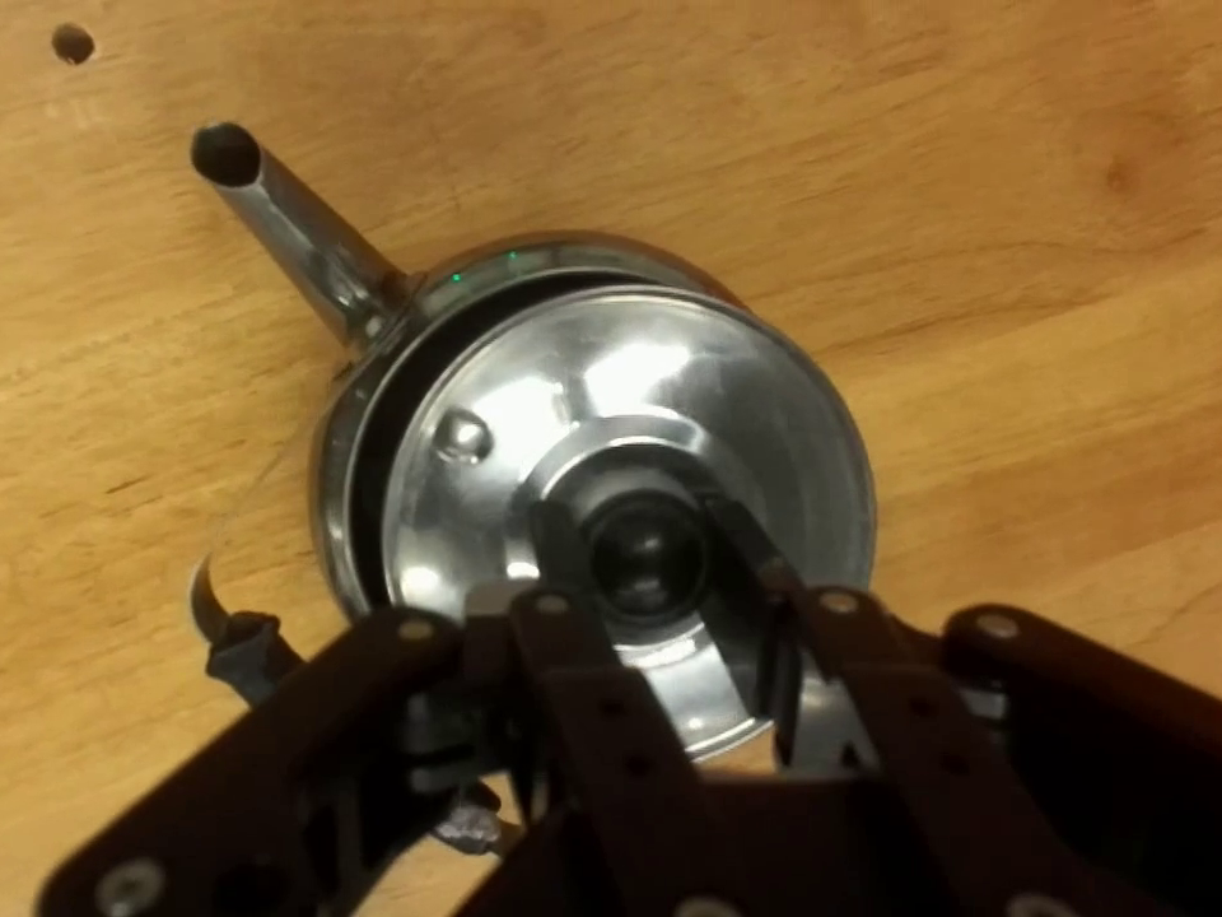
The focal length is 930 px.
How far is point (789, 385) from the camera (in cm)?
17.5
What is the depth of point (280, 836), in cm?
8.6
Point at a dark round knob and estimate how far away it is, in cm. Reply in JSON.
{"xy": [648, 539], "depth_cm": 16.5}
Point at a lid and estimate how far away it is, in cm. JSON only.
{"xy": [630, 392], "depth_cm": 17.3}
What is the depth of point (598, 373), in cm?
17.3
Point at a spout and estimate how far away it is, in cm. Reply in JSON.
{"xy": [354, 294], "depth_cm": 20.4}
